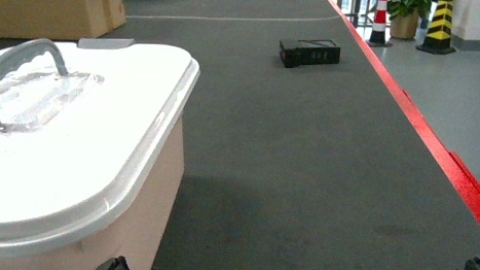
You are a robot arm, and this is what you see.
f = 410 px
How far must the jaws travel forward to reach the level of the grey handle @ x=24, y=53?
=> 26.7cm
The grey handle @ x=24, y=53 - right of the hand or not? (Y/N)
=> N
